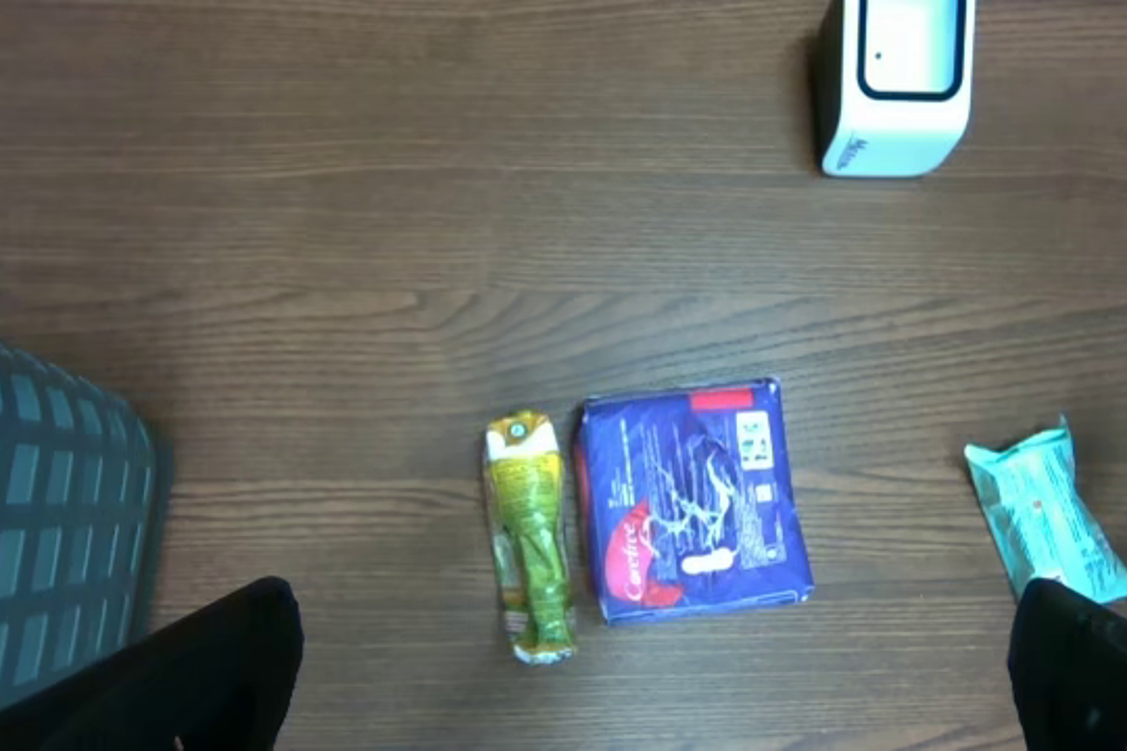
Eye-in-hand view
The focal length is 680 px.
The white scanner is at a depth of 43.6 centimeters.
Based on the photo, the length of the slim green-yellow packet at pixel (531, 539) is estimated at 13.8 centimeters.
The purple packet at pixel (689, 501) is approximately 12.3 centimeters in width.
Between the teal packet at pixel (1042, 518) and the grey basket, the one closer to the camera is the grey basket.
